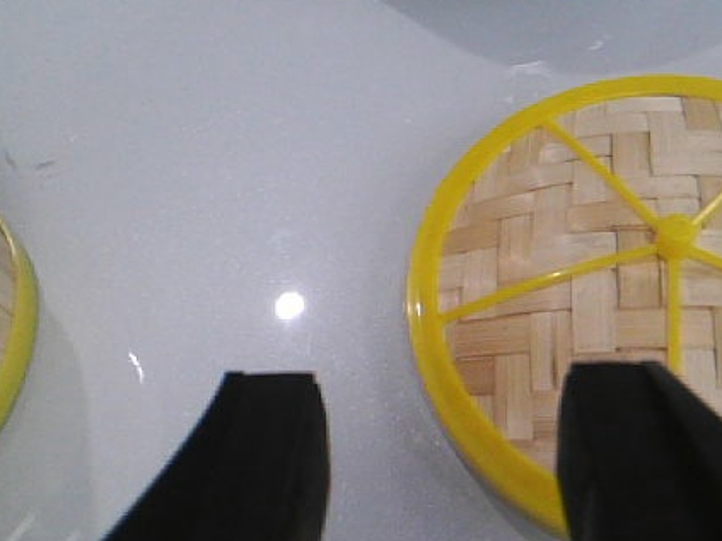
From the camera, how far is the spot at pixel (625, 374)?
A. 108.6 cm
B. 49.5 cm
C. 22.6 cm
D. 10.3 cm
D

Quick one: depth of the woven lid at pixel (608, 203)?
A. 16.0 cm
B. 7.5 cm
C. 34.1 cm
C

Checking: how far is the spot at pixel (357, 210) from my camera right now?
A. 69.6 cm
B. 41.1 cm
B

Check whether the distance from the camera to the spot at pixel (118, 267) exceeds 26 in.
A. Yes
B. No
B

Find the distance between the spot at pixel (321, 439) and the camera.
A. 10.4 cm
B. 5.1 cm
A

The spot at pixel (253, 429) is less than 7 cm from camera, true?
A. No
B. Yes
A

